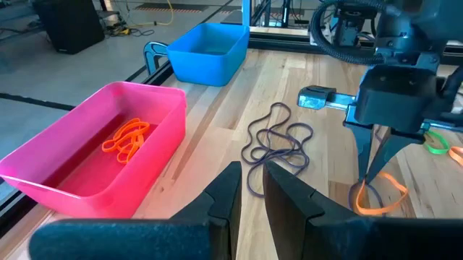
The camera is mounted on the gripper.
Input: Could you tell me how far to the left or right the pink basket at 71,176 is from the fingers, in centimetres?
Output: left by 21.3
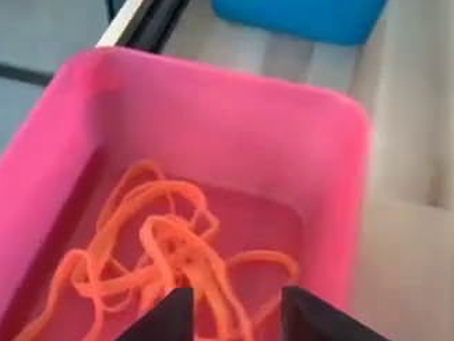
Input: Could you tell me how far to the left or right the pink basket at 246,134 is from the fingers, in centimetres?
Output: right by 1.0
